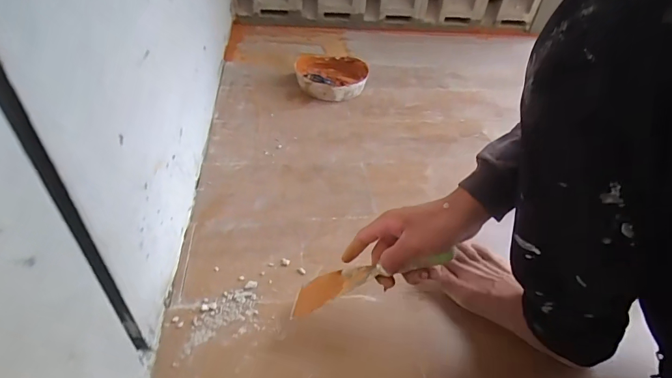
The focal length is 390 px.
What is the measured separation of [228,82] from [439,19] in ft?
2.616

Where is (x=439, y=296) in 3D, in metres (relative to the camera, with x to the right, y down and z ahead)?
(0.148, 0.153, 0.552)

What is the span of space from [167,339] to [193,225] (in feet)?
0.638

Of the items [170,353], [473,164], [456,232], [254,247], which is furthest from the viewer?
[473,164]

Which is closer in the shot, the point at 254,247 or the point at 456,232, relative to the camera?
the point at 456,232

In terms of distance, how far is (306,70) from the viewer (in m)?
1.037

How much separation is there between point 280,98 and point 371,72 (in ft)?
0.922

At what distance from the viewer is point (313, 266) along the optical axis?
575mm

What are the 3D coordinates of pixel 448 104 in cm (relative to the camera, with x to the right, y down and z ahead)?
(28.9, -21.5, 99.2)

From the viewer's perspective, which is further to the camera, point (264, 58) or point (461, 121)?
point (264, 58)

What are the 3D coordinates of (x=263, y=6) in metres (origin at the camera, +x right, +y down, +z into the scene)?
(-0.229, -0.576, 1.223)

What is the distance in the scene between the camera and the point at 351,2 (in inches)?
49.26

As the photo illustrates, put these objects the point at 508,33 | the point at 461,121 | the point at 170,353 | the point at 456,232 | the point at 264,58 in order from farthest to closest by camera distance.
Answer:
the point at 508,33, the point at 264,58, the point at 461,121, the point at 170,353, the point at 456,232

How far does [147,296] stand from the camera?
446 mm

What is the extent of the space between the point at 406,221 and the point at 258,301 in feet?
0.810

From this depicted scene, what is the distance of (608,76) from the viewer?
0.188 m

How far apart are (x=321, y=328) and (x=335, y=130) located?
455 millimetres

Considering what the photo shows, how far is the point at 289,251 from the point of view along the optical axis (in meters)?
0.597

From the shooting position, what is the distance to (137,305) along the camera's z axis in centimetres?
41.8

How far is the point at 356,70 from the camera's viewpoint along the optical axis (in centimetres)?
102.9

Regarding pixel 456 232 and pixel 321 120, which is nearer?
pixel 456 232

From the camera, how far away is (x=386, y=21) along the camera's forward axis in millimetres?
1298

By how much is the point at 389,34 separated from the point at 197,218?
3.143 feet
